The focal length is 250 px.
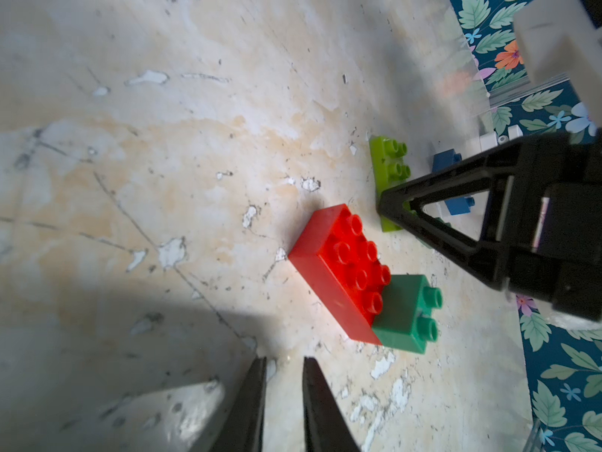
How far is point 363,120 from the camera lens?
180 mm

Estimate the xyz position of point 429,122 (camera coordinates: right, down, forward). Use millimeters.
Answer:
(138, -105, 284)

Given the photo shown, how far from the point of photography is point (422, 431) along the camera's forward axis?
7.30 inches

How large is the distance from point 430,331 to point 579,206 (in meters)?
0.070

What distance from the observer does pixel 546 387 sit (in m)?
0.590

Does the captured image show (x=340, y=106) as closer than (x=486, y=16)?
Yes

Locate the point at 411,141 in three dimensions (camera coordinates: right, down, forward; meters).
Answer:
(0.102, -0.073, 0.241)

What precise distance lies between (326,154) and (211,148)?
7.1 cm

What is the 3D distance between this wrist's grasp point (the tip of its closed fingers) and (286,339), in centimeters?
1.4

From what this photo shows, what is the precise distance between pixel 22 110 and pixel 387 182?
173 mm

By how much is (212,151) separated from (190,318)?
5.7cm

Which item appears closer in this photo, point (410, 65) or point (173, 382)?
point (173, 382)

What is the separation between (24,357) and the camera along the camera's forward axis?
5.4 centimetres

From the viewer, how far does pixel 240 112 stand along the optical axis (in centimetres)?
10.6

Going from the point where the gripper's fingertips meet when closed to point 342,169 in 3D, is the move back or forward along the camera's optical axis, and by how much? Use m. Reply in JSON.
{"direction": "forward", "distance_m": 0.060}

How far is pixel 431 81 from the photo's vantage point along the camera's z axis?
311 millimetres

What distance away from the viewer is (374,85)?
200mm

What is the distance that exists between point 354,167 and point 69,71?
13.8cm

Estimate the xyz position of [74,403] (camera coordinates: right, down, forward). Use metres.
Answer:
(-0.057, 0.041, 0.059)

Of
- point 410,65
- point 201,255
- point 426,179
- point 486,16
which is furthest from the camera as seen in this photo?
point 486,16

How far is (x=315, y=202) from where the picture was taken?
132 mm

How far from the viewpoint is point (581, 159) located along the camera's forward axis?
107 millimetres

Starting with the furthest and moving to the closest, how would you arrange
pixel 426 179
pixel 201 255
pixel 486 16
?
pixel 486 16 > pixel 426 179 > pixel 201 255

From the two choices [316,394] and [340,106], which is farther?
[340,106]

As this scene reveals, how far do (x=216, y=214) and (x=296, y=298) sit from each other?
50mm

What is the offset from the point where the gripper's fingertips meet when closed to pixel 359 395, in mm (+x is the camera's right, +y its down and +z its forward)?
(37, 35, 44)

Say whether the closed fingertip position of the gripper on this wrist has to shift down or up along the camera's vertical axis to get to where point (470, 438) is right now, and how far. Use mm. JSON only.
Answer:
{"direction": "down", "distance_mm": 142}
